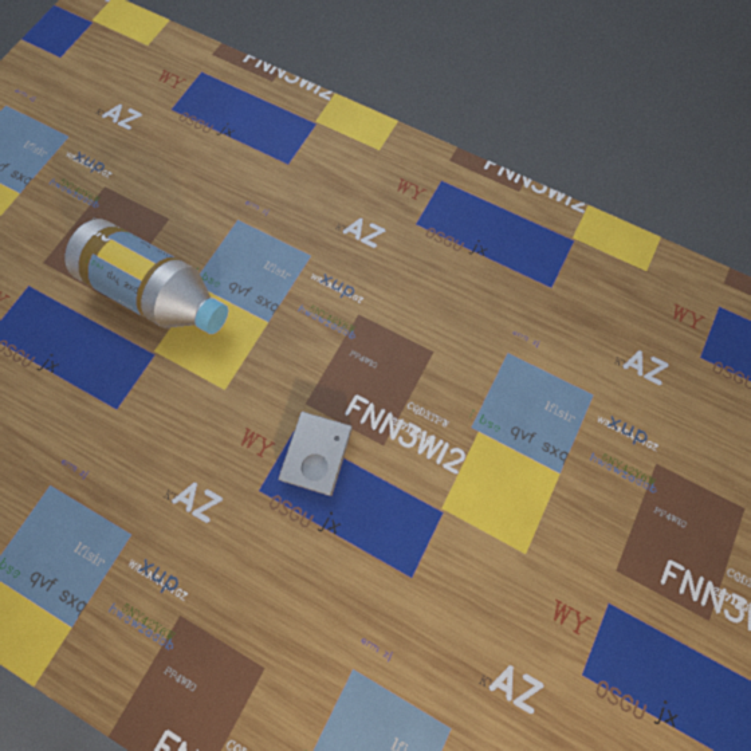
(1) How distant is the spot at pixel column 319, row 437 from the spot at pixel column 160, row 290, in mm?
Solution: 186 mm
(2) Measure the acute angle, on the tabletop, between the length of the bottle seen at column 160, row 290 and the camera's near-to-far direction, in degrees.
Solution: 62°
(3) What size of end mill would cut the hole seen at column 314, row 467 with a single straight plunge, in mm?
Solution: 23 mm
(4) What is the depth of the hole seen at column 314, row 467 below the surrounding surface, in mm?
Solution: 7 mm
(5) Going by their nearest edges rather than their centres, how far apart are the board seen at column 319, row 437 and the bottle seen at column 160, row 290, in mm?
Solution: 109 mm
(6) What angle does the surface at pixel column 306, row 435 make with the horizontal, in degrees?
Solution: 0°
